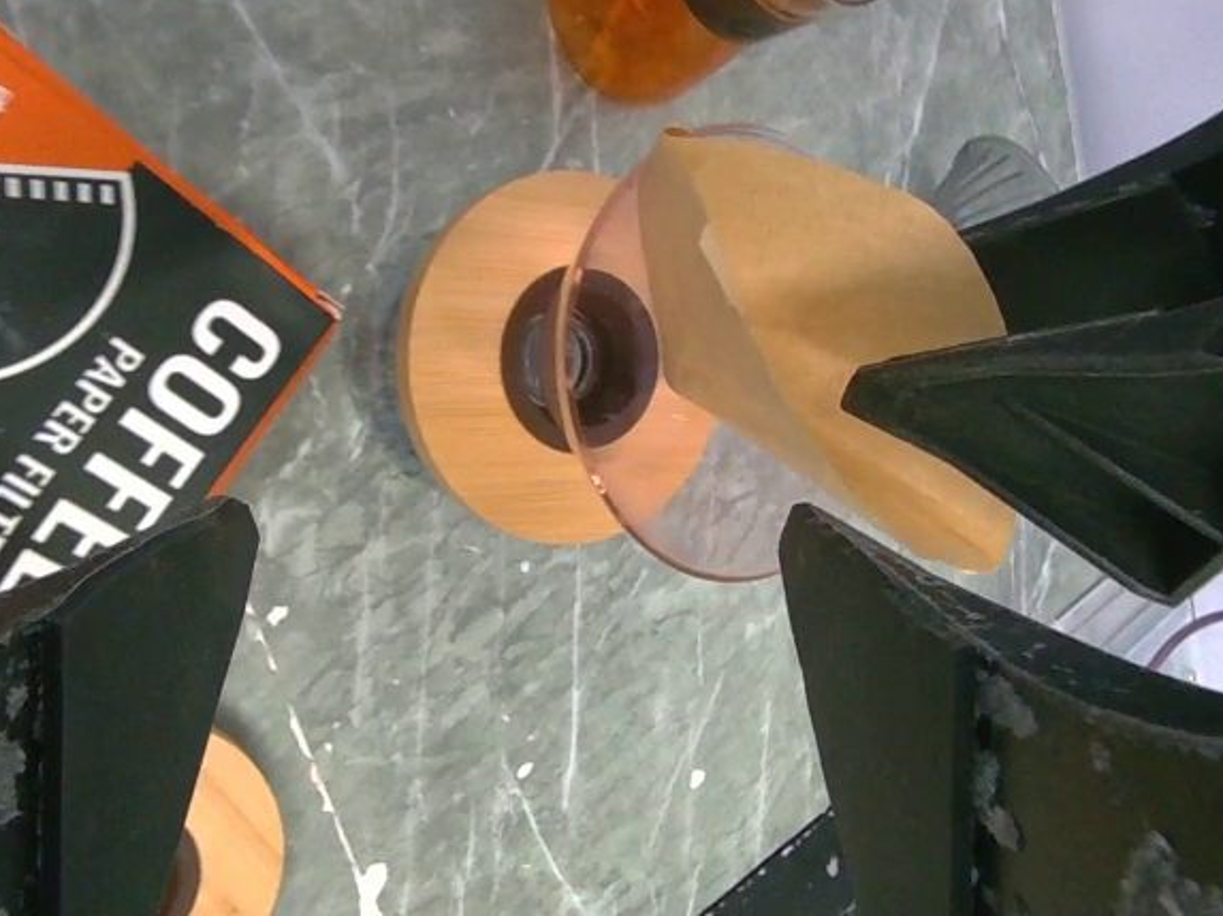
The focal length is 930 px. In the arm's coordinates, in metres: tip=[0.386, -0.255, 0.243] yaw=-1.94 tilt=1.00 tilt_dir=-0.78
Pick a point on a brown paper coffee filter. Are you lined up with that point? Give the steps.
Brown paper coffee filter: at (814, 276)
Where the gripper would land, going straight down: (241, 458)
Offset right in the picture ≈ 0.081 m
Offset up in the picture ≈ 0.046 m
Picture right, in the arm's axes = (cos(yaw), sin(yaw)) = (cos(-1.94), sin(-1.94)) = (-0.361, -0.933)
Picture up, in the arm's axes = (-sin(yaw), cos(yaw)) = (0.933, -0.361)
Move = offset right * picture right + offset up * picture up = 0.081 * (-0.361, -0.933) + 0.046 * (0.933, -0.361) = (0.014, -0.092) m
Target = tip + move = (0.386, -0.255) + (0.014, -0.092) = (0.400, -0.347) m
Length of the move = sqrt(0.014^2 + (-0.092)^2) = 0.093 m
Lined up (within 0.02 m)? 0.093 >= 0.02, so no
